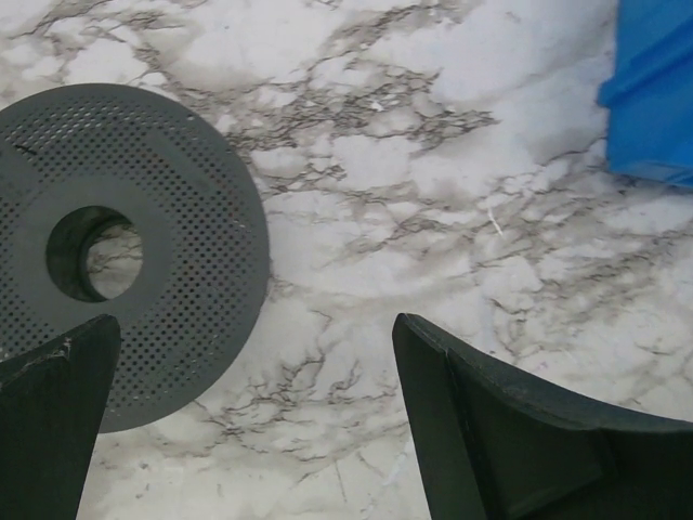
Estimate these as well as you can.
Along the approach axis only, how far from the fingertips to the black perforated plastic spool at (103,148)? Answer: ~14.3 centimeters
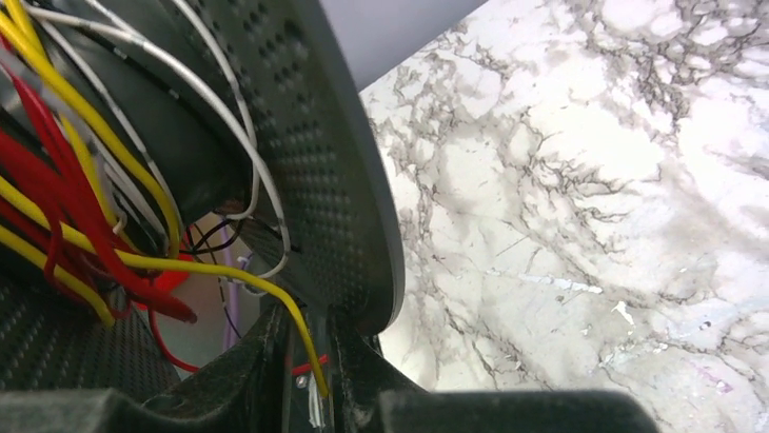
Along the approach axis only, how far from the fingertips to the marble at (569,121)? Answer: ~28.1 centimeters
